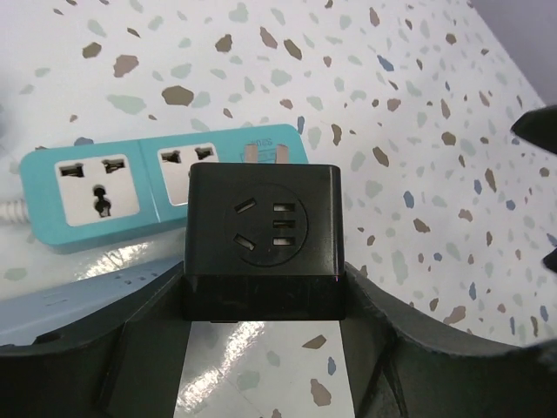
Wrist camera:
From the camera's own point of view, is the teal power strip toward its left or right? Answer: left
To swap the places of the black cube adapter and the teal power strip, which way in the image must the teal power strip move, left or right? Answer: right
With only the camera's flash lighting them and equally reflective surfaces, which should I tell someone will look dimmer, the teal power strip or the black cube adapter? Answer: the teal power strip
